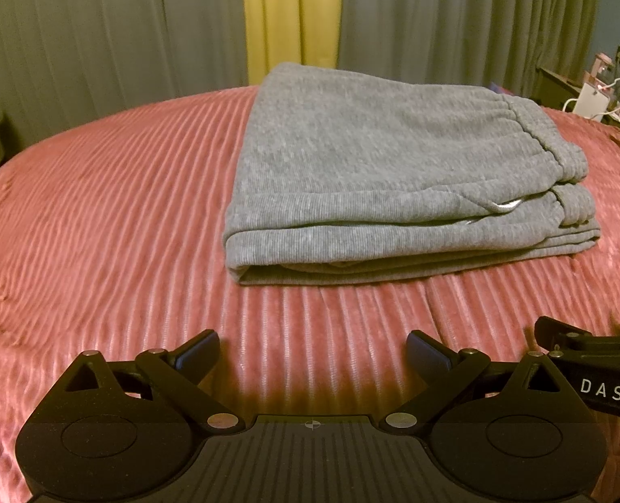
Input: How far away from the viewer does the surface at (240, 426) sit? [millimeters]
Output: 62 millimeters
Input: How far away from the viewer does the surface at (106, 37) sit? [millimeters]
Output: 728 millimeters
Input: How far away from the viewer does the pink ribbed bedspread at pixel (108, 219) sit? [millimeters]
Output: 230 millimeters
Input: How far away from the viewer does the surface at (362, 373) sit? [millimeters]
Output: 162 millimeters
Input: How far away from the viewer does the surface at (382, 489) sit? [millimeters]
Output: 43 millimeters
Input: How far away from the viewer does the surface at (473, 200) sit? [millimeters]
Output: 176 millimeters
